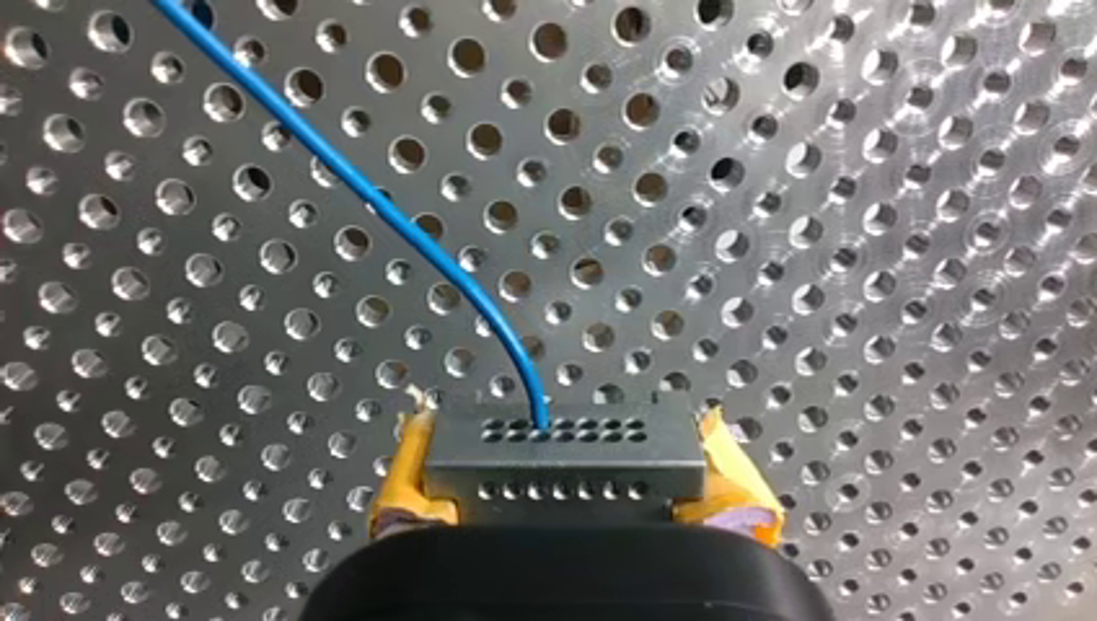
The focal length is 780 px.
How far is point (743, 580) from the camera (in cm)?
8.1
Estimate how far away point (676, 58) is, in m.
0.19
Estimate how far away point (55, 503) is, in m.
0.24
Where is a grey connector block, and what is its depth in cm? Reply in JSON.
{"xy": [598, 472], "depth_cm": 12.0}
